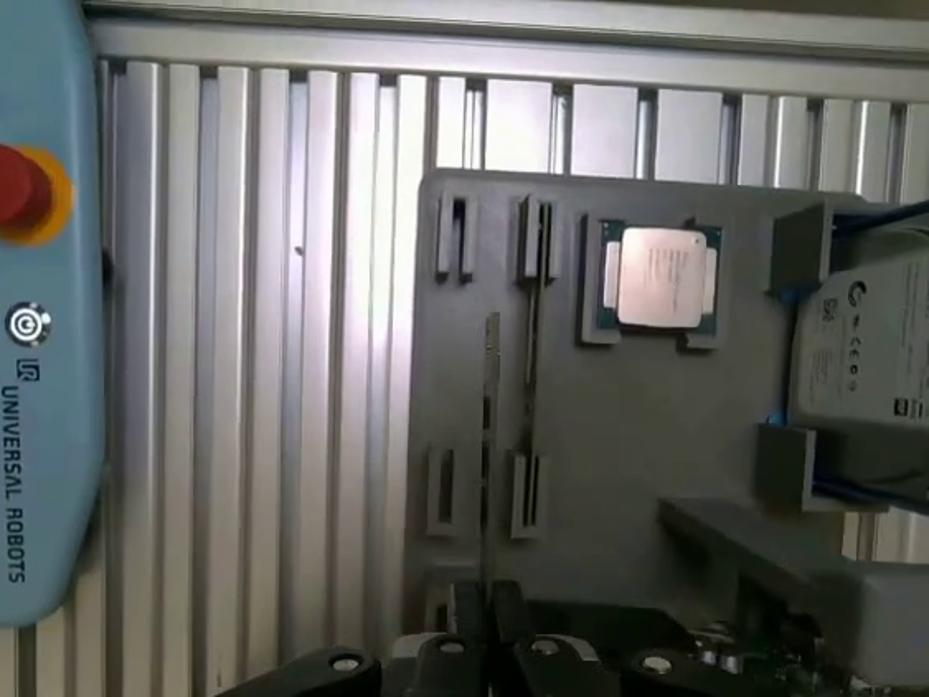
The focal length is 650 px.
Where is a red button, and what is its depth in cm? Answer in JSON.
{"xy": [2, 189], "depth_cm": 22.9}
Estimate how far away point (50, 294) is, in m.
0.251
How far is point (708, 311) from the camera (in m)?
0.283
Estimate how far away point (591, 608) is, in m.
0.268
